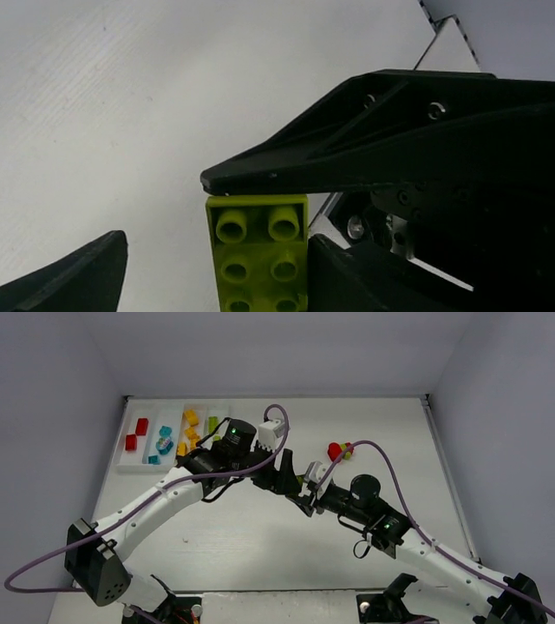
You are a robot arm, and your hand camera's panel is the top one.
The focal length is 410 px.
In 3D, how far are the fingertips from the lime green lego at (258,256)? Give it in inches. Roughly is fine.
1
